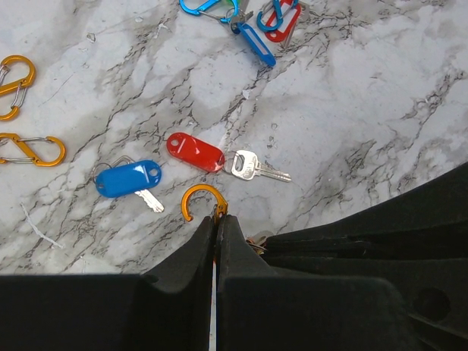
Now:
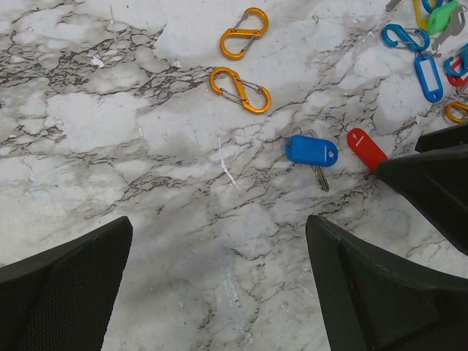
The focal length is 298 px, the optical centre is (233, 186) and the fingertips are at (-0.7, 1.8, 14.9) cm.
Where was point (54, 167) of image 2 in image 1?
out of view
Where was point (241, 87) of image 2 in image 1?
[25, 146]
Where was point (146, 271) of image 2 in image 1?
out of view
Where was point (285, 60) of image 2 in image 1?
[70, 95]
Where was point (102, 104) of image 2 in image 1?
out of view
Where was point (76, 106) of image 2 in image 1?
out of view
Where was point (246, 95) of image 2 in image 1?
[34, 152]
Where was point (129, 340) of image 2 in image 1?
out of view
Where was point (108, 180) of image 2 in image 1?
out of view
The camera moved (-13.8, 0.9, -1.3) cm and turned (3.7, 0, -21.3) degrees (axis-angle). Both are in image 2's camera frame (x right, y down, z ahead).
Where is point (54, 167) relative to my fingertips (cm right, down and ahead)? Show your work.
In image 1: out of view, so can't triangulate
Depth by eye ≈ 19.4 cm
Right of the camera = (x − centre x) × depth ÷ focal length = (54 − 233) × 19.4 ÷ 298 = -11.7 cm
Down from the camera = (y − centre y) × depth ÷ focal length = (167 − 186) × 19.4 ÷ 298 = -1.2 cm
From the fingertips = (right, down, depth) − fingertips = (-11.7, -1.2, 19.4) − (-0.7, 1.8, 14.9) = (-11.0, -3.0, 4.5) cm
If I closed now, would that point be between the fingertips? no
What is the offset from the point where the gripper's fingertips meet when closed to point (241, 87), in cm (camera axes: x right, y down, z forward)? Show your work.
In image 1: (25, 146)
Lens distortion: small
Corrected for the turn = (25, 146) rotated by (-3.7, 0, 21.3) degrees = (53, 93)
Parallax in x = 53 − 241 = -188 px
Pixels from centre = 53 − 233 = -180 px
Depth = (focal length × move right − pixels from centre × move ahead) ÷ parallax = (298 × (-13.8) − (-180) × (-1.3)) ÷ (-188) = (-4112.4 − 234) ÷ (-188) = -4346.4 ÷ (-188) = 23.1 cm
Right of the camera = (x − centre x) × depth ÷ focal length = (241 − 233) × 23.1 ÷ 298 = 0.6 cm
Down from the camera = (y − centre y) × depth ÷ focal length = (87 − 186) × 23.1 ÷ 298 = -7.7 cm
From the fingertips = (right, down, depth) − fingertips = (0.6, -7.7, 23.1) − (-0.7, 1.8, 14.9) = (1.3, -9.5, 8.2) cm
If I closed now, would that point be between the fingertips? no
